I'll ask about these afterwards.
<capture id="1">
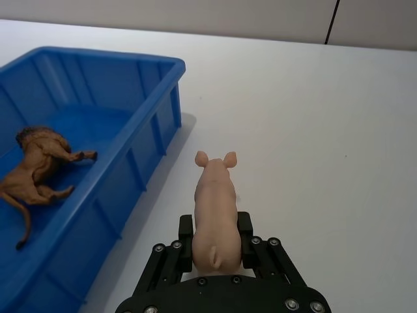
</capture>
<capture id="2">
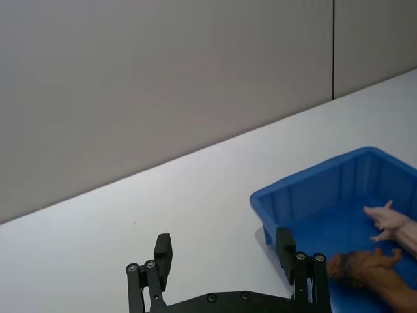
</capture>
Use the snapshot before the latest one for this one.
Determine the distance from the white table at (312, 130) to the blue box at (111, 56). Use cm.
About 23.5 cm.
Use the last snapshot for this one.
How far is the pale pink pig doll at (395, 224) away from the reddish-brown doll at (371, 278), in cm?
That's roughly 7.8 cm.
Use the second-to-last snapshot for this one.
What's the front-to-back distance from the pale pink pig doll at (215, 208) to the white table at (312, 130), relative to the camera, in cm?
Approximately 13.4 cm.
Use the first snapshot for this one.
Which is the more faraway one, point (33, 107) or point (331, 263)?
Point (33, 107) is more distant.
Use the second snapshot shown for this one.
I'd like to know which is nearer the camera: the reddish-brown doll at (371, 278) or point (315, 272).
point (315, 272)
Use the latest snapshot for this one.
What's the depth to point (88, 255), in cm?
That's 36.0 cm.
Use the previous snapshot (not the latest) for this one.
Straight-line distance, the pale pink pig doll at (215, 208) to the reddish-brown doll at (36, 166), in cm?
approx 16.4 cm
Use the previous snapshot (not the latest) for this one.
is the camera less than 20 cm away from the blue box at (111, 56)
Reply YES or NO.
NO
